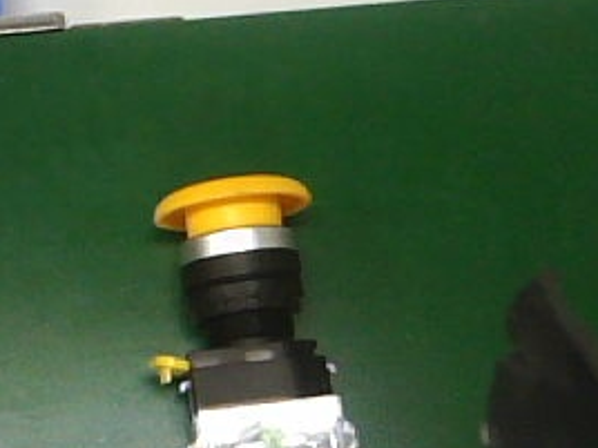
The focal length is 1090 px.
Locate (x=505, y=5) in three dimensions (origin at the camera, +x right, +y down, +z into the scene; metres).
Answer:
(0.058, -0.062, 0.312)

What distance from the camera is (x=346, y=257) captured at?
28.5cm

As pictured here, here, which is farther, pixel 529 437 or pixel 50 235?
pixel 50 235

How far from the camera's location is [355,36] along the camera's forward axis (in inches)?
11.96

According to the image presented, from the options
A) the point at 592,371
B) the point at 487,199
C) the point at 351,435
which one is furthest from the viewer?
the point at 487,199

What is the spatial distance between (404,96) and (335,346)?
0.072 meters

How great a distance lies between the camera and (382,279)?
28.5cm

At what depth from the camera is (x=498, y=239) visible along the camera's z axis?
292mm

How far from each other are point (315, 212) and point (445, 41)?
6.3 cm

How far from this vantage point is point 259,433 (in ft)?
0.817

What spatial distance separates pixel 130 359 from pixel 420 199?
0.086m

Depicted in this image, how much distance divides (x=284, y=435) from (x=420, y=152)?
88 millimetres

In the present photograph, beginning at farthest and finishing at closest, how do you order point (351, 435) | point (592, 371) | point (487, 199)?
point (487, 199) > point (351, 435) > point (592, 371)

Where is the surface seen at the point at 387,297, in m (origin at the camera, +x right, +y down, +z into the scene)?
(0.022, 0.018, 0.283)

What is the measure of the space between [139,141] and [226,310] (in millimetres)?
56

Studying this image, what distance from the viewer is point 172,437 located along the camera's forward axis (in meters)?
0.265

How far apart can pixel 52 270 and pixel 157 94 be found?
0.056m

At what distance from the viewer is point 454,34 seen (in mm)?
308

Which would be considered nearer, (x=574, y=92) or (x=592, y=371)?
(x=592, y=371)

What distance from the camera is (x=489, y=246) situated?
29.1cm

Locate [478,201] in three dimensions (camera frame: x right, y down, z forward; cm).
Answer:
(4.7, -0.6, 29.4)

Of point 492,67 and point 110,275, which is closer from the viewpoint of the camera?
point 110,275

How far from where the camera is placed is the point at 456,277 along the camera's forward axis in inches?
11.31
